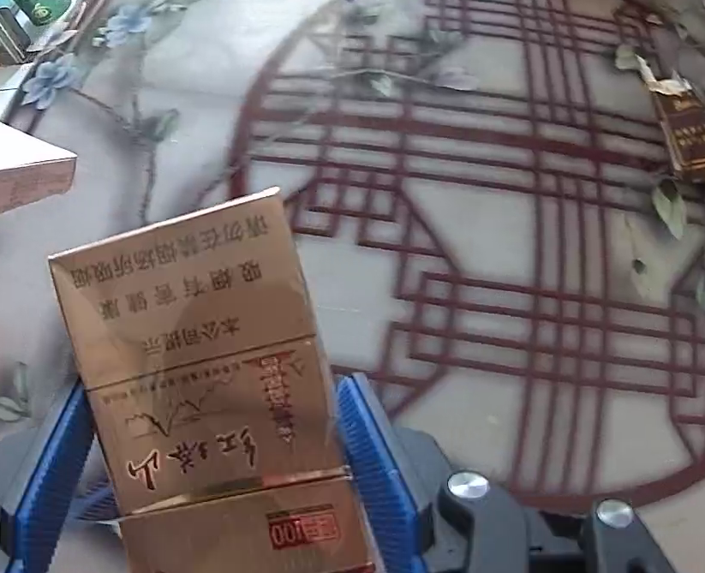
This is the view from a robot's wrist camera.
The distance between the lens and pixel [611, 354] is 0.265 meters.
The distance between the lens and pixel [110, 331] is 0.105 meters.
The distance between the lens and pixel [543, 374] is 0.263 meters.
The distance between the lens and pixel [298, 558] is 0.103 meters.
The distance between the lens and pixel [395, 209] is 0.307 meters.
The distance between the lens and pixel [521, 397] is 0.260 meters.
